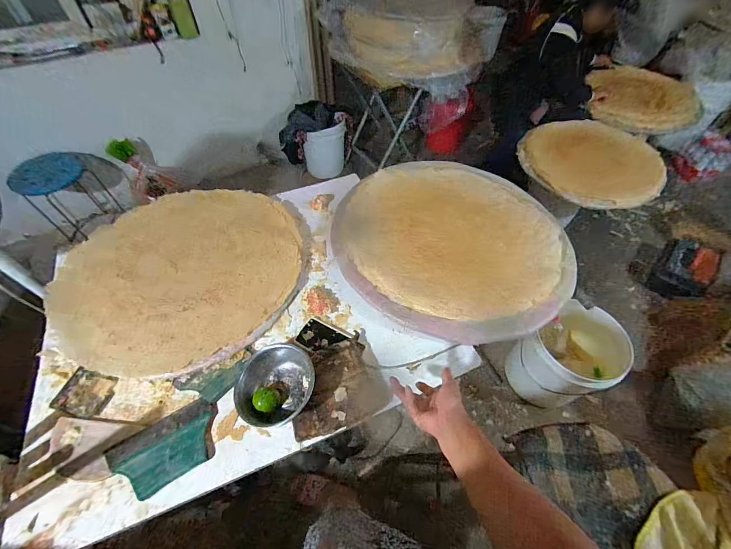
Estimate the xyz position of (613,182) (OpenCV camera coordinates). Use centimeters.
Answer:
(121.6, -44.9, 160.0)

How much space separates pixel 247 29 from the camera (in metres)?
1.735

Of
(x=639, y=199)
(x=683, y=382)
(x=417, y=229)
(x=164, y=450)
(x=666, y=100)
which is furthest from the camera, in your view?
(x=666, y=100)

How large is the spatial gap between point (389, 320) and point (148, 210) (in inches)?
32.23

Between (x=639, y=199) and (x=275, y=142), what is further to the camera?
(x=275, y=142)

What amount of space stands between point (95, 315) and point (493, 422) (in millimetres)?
1385

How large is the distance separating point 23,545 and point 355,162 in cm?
230.9

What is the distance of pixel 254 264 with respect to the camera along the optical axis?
91.0 cm

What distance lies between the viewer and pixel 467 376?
1.454m

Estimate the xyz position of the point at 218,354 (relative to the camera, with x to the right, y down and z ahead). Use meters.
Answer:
(-0.340, 0.184, 0.753)

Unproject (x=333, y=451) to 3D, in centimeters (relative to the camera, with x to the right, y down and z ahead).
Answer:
(-11.7, 65.4, 120.2)

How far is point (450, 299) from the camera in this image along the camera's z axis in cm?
81.5

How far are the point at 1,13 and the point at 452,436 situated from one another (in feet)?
7.794

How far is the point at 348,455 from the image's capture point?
121.1 cm

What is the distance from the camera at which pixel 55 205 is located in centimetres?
171.5

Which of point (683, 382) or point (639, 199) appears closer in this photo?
point (683, 382)

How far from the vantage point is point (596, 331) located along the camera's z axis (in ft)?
4.045

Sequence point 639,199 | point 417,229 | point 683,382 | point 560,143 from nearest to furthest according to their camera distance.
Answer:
point 417,229
point 683,382
point 639,199
point 560,143

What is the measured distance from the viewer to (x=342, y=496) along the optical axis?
3.786 feet

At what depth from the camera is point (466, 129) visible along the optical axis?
8.002ft

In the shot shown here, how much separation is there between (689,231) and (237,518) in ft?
8.453

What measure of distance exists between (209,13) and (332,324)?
1.798 meters
